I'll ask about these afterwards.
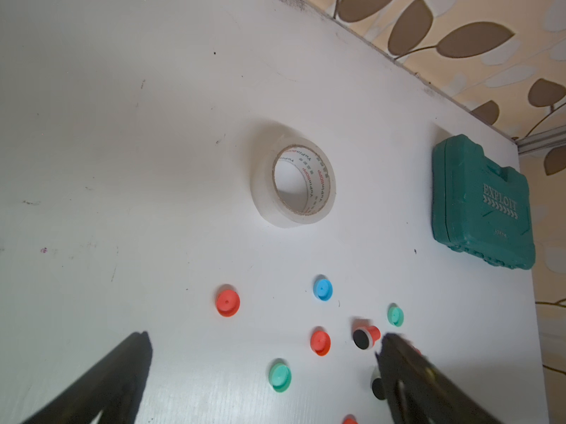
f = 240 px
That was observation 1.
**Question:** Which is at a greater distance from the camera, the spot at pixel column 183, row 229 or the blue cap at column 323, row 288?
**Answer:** blue cap at column 323, row 288

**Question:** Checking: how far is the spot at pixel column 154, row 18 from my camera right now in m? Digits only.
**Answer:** 0.269

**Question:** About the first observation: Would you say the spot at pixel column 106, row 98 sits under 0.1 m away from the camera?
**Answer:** No.

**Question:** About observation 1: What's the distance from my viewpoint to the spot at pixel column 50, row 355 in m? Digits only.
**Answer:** 0.183

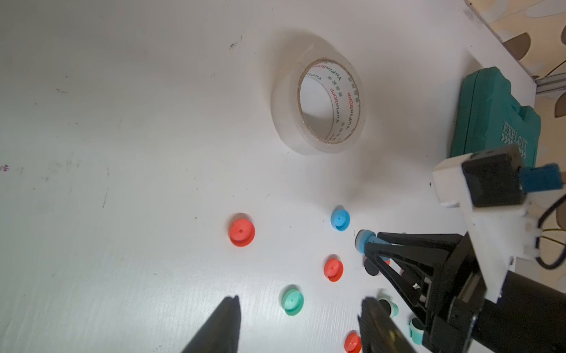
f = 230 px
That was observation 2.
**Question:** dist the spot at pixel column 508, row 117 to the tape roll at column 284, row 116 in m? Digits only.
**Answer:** 0.444

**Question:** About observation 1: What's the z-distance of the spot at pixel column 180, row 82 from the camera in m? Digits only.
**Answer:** 0.273

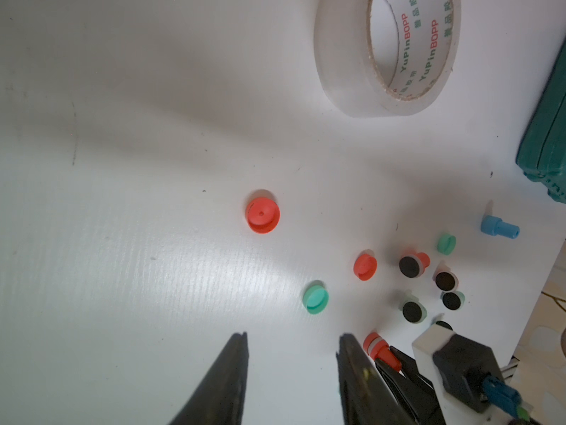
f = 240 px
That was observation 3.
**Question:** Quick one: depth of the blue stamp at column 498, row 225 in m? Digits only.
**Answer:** 0.319

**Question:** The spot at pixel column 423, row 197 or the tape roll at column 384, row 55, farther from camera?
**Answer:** spot at pixel column 423, row 197

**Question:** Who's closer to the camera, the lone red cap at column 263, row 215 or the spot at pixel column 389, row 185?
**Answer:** lone red cap at column 263, row 215

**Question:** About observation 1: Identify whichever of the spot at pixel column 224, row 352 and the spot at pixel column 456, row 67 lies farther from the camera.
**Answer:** spot at pixel column 456, row 67

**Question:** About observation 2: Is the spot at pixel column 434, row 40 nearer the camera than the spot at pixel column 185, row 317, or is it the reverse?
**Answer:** spot at pixel column 185, row 317

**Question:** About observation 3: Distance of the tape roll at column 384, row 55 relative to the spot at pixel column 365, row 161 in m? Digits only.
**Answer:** 0.083

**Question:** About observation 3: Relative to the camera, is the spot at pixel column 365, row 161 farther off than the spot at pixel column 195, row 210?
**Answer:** Yes.

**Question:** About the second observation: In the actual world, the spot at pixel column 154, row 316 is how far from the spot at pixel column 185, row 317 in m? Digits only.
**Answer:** 0.026

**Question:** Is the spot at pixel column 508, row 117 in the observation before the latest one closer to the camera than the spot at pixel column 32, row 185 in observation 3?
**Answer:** No.

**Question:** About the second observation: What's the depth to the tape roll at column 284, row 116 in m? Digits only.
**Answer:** 0.229

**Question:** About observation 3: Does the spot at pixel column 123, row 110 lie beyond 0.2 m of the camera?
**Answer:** No.

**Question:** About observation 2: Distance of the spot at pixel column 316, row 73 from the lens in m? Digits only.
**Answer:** 0.262

